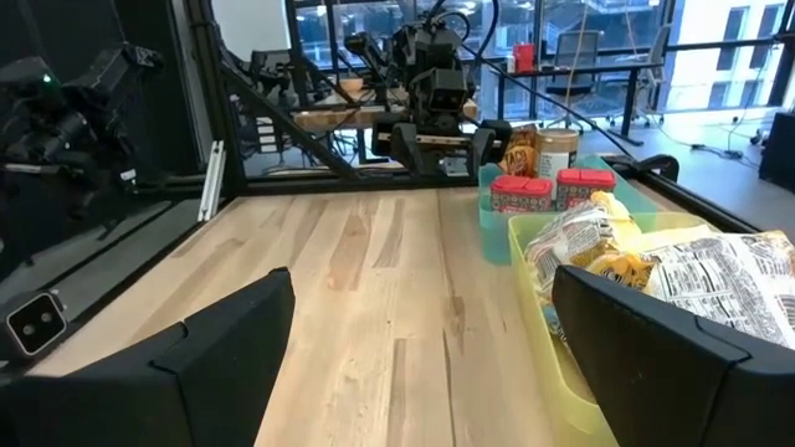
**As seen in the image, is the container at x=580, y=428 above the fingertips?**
No.

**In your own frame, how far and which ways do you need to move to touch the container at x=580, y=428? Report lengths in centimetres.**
I'd say 9.3 cm to the right, 13.2 cm down and 7.3 cm forward.

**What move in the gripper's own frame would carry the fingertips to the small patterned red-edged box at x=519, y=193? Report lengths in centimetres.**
The TCP reaches the small patterned red-edged box at x=519, y=193 after a tool-frame translation of 13.1 cm to the right, 7.6 cm down and 34.6 cm forward.

